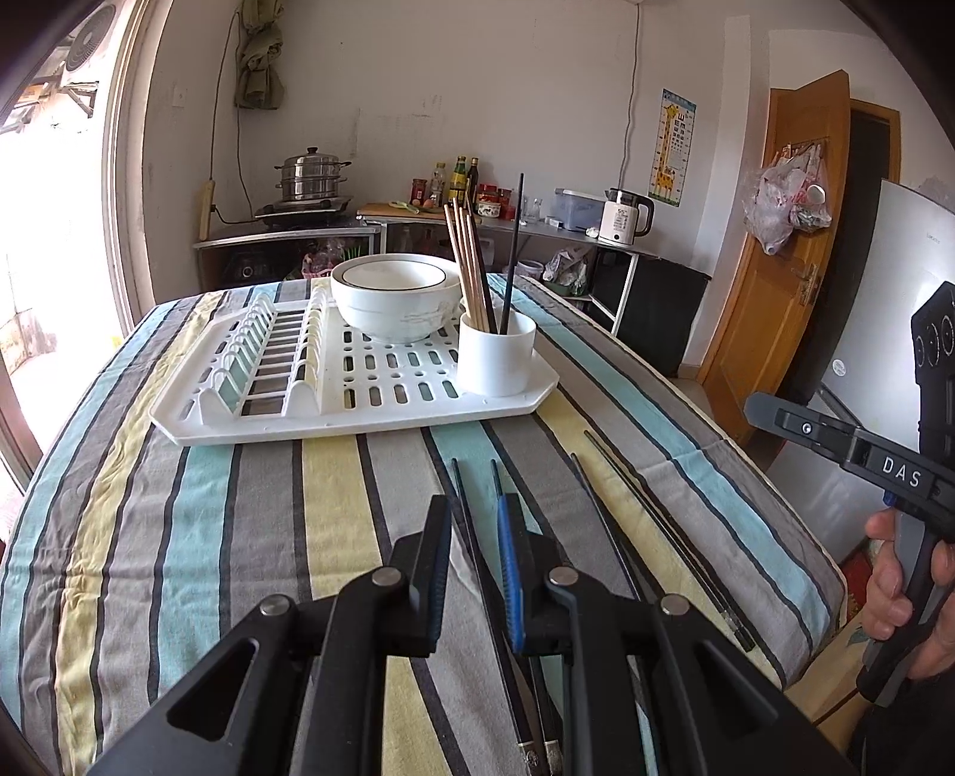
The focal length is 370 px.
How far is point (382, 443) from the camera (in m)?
0.273
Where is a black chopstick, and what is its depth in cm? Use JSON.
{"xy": [687, 556], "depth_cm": 21.5}
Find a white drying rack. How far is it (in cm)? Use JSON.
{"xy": [270, 370], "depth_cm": 32.6}
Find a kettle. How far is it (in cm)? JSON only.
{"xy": [621, 213], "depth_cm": 118.3}
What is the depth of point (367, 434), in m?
0.280
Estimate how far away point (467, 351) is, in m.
0.311
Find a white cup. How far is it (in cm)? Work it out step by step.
Pixel: (492, 362)
Edge pixels: (458, 350), (531, 355)
Apparent span = √((531 - 458)² + (355 - 350)²) = 73 px
True span ≈ 6.3 cm
Distance = focal length · true span / apparent span = 370 · 6.3 / 73 = 31.9 cm
